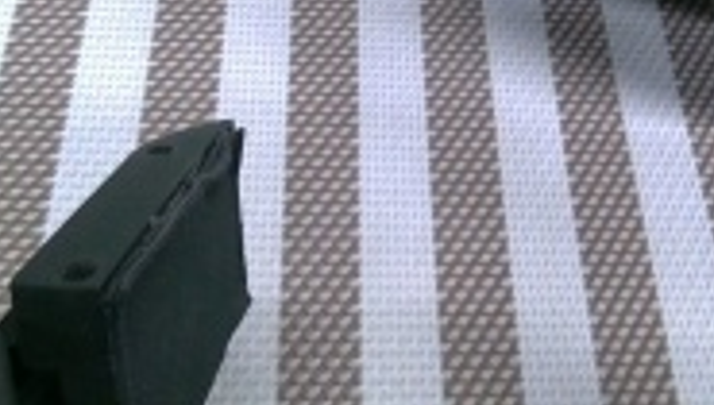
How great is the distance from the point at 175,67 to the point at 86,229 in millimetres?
70

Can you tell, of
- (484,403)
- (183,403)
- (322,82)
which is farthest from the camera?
(322,82)

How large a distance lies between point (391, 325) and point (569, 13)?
0.068 meters

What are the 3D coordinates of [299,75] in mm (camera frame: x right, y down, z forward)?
(-9, -21, 139)

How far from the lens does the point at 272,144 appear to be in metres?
0.133

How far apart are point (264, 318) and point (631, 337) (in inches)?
2.09

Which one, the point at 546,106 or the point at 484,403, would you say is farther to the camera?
the point at 546,106

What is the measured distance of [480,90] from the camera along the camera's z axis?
0.140 meters

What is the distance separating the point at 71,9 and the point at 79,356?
0.091 metres

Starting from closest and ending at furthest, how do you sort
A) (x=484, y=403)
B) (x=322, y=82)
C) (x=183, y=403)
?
(x=183, y=403) → (x=484, y=403) → (x=322, y=82)

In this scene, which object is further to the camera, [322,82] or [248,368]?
[322,82]

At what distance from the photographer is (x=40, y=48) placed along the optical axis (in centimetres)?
13.9

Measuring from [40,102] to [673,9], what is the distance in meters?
0.112

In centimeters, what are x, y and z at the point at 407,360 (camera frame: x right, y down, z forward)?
(0.7, 2.2, 11.9)

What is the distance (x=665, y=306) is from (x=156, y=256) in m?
0.083

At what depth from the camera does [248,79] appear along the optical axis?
0.453 feet

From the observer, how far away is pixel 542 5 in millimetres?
149

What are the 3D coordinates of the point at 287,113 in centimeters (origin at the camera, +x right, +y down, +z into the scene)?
(-1.1, -1.4, 13.6)

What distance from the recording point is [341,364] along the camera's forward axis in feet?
0.388

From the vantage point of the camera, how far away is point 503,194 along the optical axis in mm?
131

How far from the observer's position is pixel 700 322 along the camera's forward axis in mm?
124

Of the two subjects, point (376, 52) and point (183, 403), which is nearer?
point (183, 403)

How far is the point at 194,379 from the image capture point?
0.266 feet
